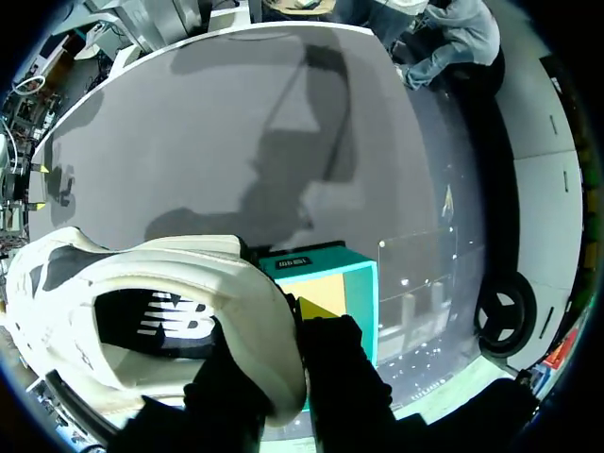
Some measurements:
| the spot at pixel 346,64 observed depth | 14.9 in |
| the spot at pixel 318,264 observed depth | 11.1 in |
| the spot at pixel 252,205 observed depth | 14.7 in |
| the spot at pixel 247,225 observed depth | 14.7 in |
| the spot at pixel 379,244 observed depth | 15.9 in |
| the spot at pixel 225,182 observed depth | 14.4 in |
